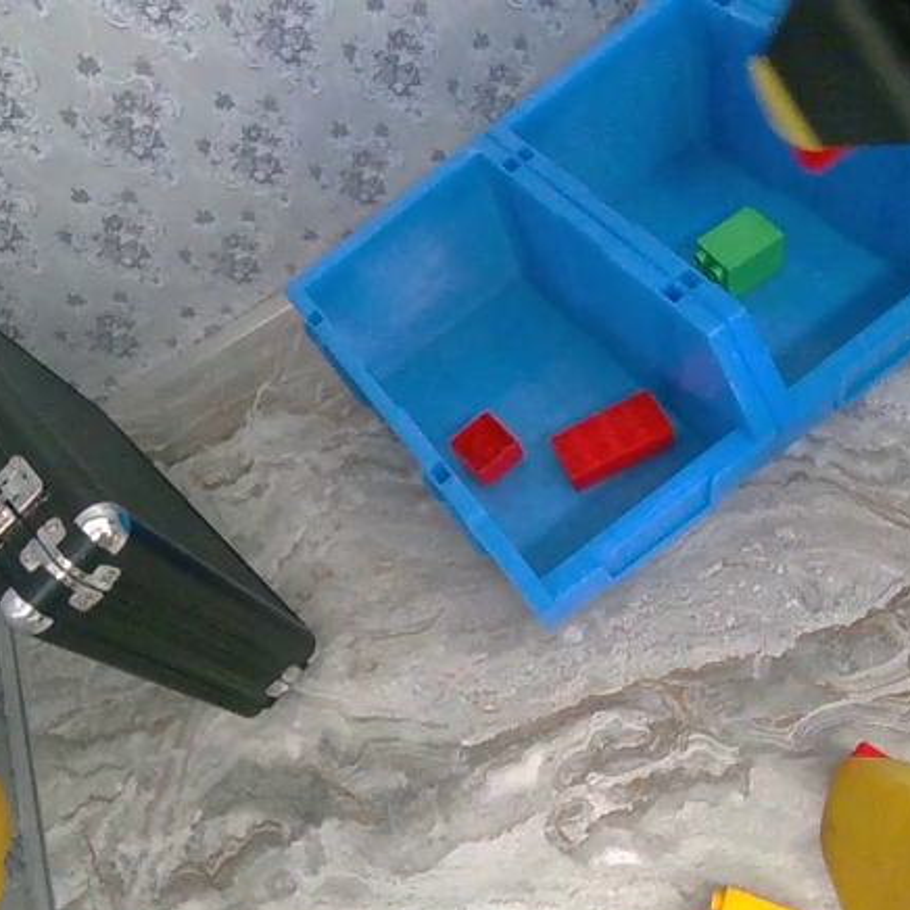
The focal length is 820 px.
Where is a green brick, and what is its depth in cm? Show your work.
Pixel: (739, 249)
Edges: (721, 221), (764, 283)
Size in the image = sqrt((764 - 721)**2 + (283 - 221)**2) = 75 px
Physical size ~ 4.6 cm
Depth = focal length * physical size / size in the image = 820 * 4.6 / 75 = 50.3 cm
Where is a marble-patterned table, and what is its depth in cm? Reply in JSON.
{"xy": [556, 710], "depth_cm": 44.2}
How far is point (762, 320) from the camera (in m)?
0.490
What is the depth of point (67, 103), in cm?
50.2
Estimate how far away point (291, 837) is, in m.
0.465
